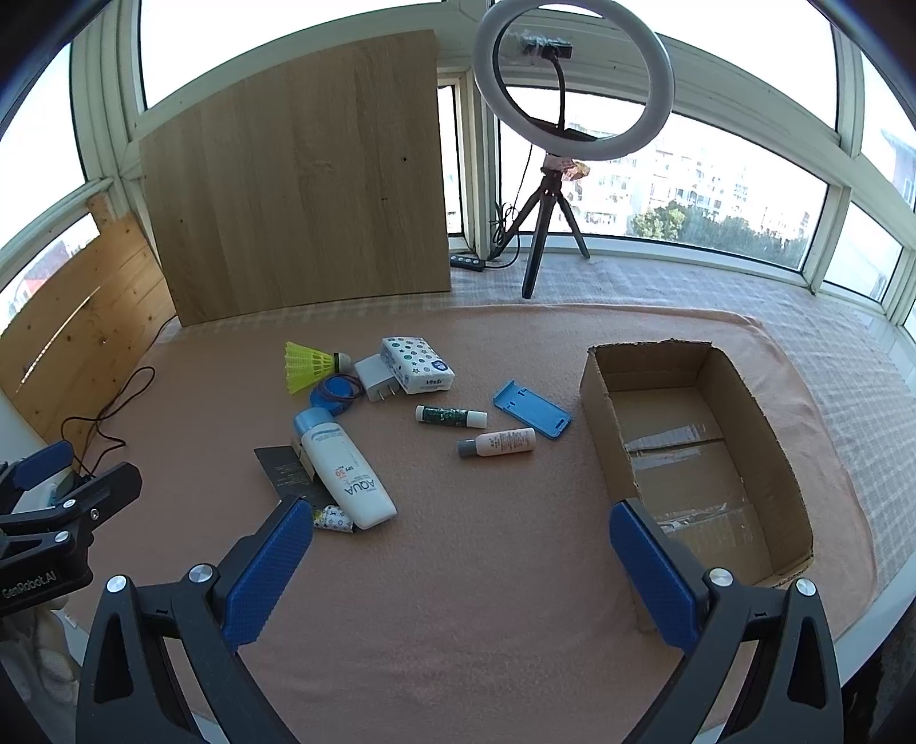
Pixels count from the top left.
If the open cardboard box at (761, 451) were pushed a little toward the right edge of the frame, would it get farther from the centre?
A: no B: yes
B
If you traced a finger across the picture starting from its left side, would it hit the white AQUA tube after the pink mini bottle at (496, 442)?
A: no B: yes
A
